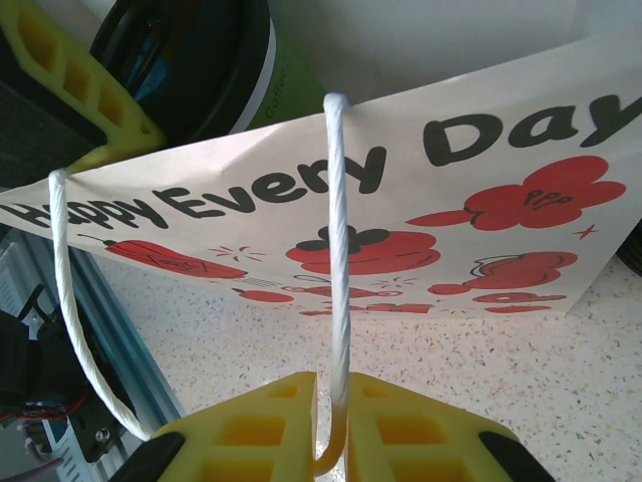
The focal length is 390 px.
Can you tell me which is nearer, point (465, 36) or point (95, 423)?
point (465, 36)

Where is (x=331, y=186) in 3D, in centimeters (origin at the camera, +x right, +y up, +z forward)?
(0.2, 1.2, 8.1)

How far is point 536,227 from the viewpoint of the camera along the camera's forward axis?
126 millimetres

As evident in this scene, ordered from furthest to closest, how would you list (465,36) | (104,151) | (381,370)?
(381,370)
(465,36)
(104,151)

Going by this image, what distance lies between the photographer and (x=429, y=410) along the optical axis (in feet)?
0.231

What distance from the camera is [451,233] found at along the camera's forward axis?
13.1 cm

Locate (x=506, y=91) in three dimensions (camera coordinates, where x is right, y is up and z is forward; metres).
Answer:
(0.033, 0.027, 0.069)

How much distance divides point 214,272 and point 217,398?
23.3 centimetres

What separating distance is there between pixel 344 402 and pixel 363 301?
0.540 ft

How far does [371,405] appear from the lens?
72mm

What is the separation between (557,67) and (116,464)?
0.487 meters

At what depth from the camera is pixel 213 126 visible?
0.436 feet

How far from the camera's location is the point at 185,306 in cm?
42.1

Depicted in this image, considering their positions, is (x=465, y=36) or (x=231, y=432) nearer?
(x=231, y=432)

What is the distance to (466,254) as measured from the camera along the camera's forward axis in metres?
0.152

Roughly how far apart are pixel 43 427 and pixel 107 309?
0.511 feet

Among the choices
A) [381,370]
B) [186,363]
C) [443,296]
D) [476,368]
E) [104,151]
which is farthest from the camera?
[186,363]

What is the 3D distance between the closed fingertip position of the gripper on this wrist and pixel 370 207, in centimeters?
5.0

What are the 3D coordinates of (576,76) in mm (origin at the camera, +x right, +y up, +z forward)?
(43, 28, 66)

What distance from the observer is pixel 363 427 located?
6.5 centimetres

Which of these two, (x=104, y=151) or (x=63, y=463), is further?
(x=63, y=463)

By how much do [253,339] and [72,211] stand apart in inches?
10.63

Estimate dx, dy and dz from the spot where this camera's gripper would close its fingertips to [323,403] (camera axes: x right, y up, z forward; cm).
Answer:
(-0.1, -9.7, 23.4)

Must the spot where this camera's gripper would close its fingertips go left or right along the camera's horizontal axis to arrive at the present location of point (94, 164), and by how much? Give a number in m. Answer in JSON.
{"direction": "left", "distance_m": 0.062}

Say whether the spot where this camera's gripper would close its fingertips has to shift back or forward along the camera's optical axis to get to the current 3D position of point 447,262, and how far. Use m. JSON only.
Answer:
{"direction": "forward", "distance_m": 0.069}

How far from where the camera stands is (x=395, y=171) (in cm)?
9.3
